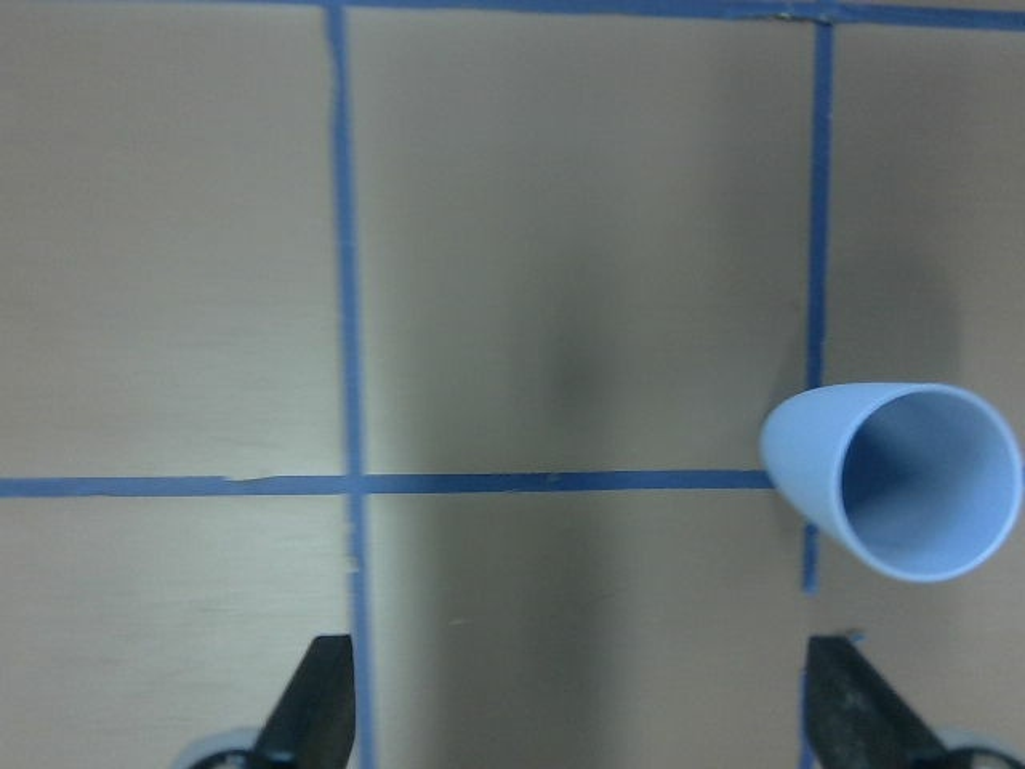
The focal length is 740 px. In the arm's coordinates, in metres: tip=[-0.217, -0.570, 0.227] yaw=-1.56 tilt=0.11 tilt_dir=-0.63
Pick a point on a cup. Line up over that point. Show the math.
Cup: pixel (948, 487)
Where the gripper would land: (516, 486)
Offset right in the picture ≈ 0.195 m
Offset up in the picture ≈ 0.004 m
Picture right, in the arm's axes = (cos(yaw), sin(yaw)) = (cos(-1.56), sin(-1.56)) = (0.011, -1.000)
Picture up, in the arm's axes = (-sin(yaw), cos(yaw)) = (1.000, 0.011)
Move = offset right × picture right + offset up × picture up = 0.195 × (0.011, -1.000) + 0.004 × (1.000, 0.011) = (0.006, -0.195) m
Goal = tip + move = (-0.217, -0.570) + (0.006, -0.195) = (-0.211, -0.765) m
Distance to move = √(0.006² + (-0.195)²) = 0.195 m
Lined up before the move (within 0.02 m)? 0.195 ≥ 0.02, so no
